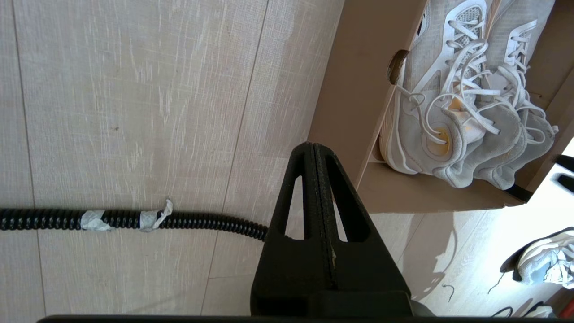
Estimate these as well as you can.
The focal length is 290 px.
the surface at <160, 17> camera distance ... 26.0 cm
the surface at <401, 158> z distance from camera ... 37.9 cm
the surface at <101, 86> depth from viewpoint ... 26.9 cm
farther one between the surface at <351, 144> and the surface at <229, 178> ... The surface at <229, 178>
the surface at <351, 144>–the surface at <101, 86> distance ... 24.3 cm
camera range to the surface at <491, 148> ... 34.1 cm
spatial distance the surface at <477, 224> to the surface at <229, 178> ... 58.2 cm
